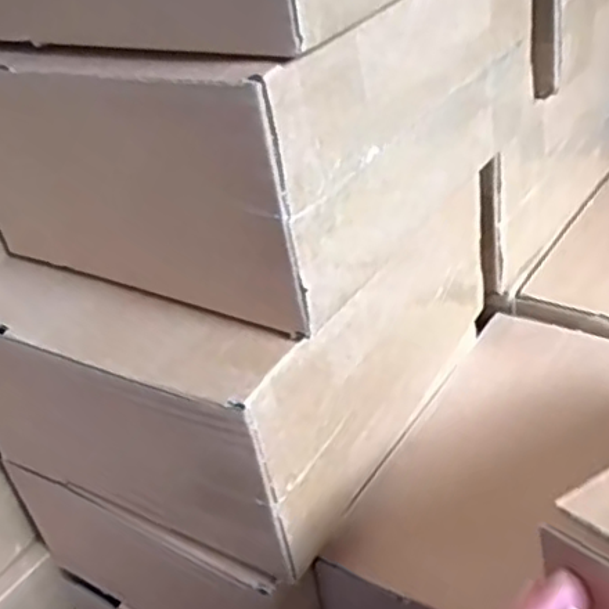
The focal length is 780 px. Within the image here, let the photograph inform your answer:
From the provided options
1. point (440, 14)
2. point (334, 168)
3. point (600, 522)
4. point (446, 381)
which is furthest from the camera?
point (446, 381)

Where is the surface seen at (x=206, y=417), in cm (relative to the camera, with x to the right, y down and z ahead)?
(-4.4, 5.1, 35.6)

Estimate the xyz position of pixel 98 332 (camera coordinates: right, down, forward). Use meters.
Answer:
(-0.110, 0.015, 0.417)

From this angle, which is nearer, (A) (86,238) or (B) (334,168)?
(B) (334,168)

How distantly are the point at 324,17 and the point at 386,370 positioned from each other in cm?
21.6

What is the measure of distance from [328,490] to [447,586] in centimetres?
7.9

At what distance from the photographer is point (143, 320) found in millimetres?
423

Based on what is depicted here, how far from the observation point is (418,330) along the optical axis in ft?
1.584

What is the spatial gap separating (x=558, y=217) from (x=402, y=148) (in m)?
0.307

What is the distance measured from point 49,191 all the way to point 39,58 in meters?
0.083

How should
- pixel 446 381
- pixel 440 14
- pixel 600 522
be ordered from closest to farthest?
1. pixel 600 522
2. pixel 440 14
3. pixel 446 381

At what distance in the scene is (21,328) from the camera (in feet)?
1.399

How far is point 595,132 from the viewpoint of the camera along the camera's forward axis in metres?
0.657

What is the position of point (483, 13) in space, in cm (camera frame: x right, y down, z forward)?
(9.7, -15.8, 42.8)

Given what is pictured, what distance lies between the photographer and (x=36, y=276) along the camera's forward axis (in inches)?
18.60

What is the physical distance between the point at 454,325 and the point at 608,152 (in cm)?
28.2

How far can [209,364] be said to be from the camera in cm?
37.1

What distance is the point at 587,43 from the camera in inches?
22.91

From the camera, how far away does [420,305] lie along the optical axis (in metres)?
0.475

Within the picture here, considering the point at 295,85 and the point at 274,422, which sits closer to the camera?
the point at 295,85

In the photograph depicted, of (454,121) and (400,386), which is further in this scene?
(400,386)

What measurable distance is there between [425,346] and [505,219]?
12.4 cm

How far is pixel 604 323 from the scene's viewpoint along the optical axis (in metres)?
0.564
